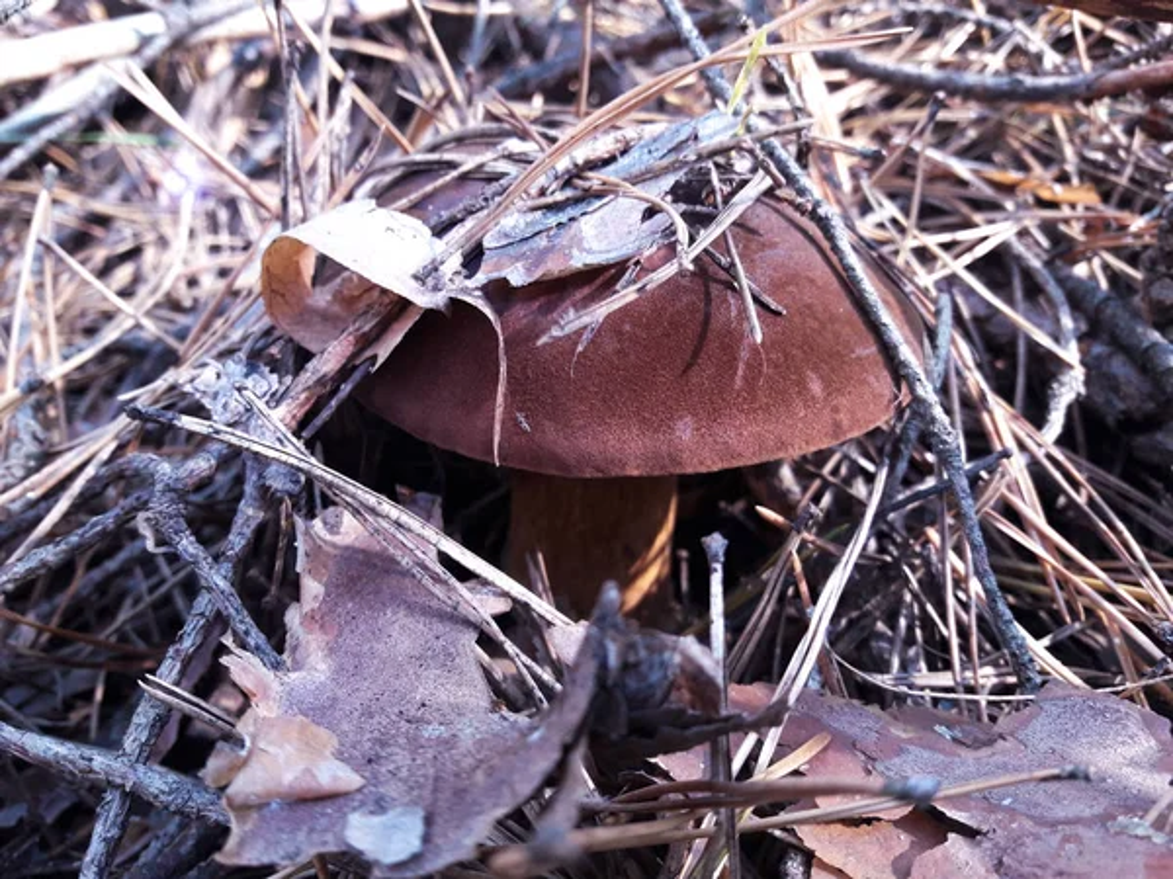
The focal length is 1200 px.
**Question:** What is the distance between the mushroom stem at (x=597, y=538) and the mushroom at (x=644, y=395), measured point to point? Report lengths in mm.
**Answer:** 48

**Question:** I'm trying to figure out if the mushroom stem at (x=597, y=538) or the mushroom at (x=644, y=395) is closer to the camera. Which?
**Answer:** mushroom

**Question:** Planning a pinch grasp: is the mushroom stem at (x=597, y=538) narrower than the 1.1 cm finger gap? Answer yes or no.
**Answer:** No.

